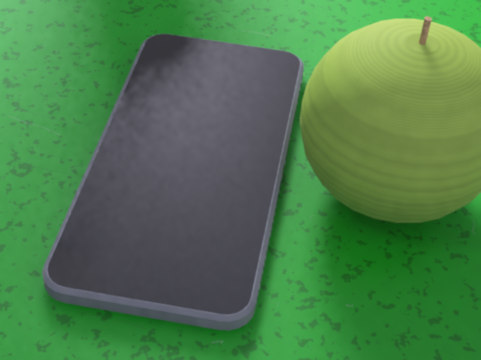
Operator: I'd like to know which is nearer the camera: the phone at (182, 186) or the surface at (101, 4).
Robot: The phone at (182, 186), by the look of it.
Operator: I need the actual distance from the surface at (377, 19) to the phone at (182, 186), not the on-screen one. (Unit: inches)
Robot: My estimate is 6.4 in.
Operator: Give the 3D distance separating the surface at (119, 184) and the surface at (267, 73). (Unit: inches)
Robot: 3.7 in or so.
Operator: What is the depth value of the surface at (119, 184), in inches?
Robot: I'd say 13.3 in.
